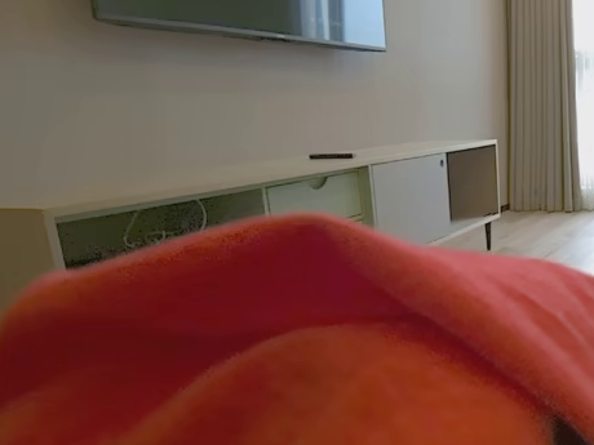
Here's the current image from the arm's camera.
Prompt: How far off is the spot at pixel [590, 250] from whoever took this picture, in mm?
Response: 2488

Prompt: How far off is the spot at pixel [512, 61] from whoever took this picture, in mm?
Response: 3559

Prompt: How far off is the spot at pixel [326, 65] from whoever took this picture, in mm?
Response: 2450

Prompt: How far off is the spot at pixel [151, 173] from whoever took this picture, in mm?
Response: 1914

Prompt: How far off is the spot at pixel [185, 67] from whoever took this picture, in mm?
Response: 2004

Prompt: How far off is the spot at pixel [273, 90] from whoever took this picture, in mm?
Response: 2250

